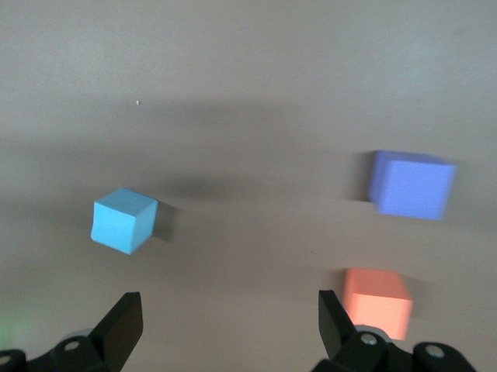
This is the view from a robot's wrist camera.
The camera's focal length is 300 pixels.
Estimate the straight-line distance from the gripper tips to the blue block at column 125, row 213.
10.9 inches.
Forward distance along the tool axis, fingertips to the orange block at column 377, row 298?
7.3 inches.
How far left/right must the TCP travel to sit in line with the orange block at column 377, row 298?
Right by 6.5 inches.
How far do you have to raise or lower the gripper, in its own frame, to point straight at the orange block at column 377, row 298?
Down by 3.8 inches.
